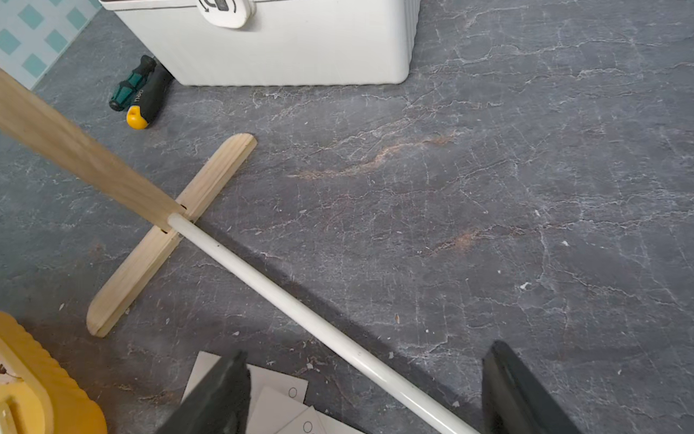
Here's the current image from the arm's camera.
(1) How far away does point x=549, y=340 sit from the point where this was shot? A rough figure will do. Use a full sentence.
Solution: The estimated depth of point x=549, y=340 from the camera is 26 cm.
(2) I'd like the distance from the camera to the white rod at x=301, y=316. A rough figure will do. Use a full sentence.
Solution: The distance from the camera to the white rod at x=301, y=316 is 30 cm.
(3) Work out how far point x=287, y=34 is from the white rod at x=301, y=316. A rough figure will do. Use a full sentence.
Solution: Between point x=287, y=34 and the white rod at x=301, y=316, the distance is 25 cm.
